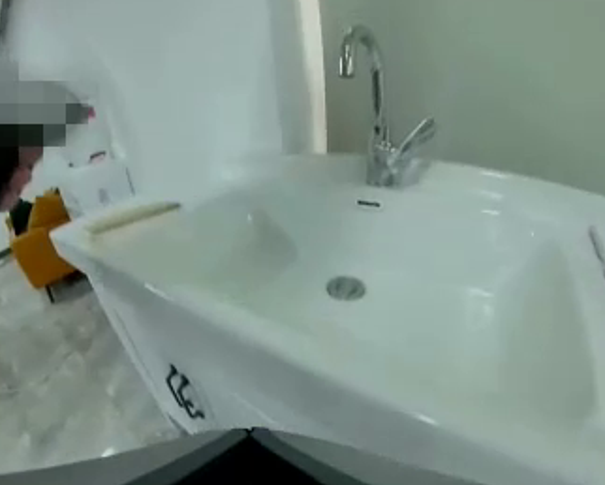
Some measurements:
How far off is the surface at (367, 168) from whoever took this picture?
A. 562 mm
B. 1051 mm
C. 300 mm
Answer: A.
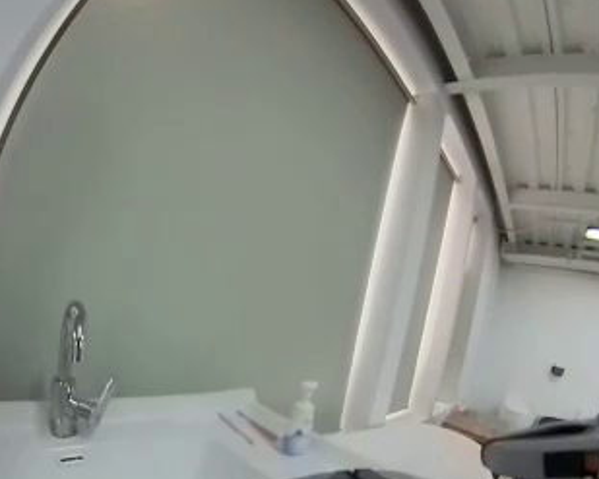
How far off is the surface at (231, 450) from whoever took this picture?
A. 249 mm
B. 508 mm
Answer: B.
